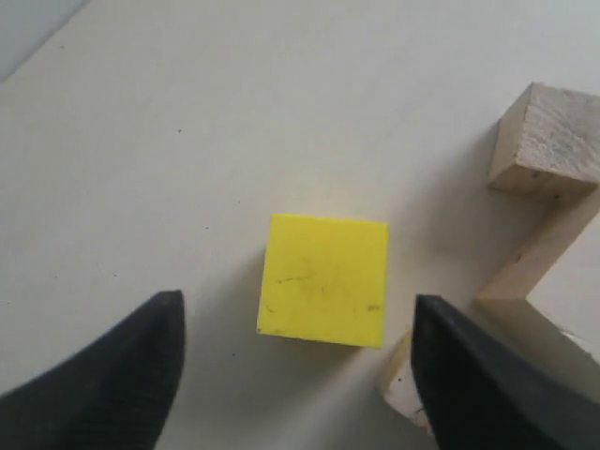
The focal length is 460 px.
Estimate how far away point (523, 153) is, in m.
0.239
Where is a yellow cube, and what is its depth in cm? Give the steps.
Pixel: (323, 278)
Edge pixels: (319, 340), (330, 218)
Size in the image = √((330 - 319)² + (340 - 218)²) = 122 px
Physical size ≈ 5.8 cm
Depth = focal length × physical size / size in the image = 460 × 5.8 / 122 = 21.9 cm
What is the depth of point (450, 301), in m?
0.274
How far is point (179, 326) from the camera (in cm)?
11.8
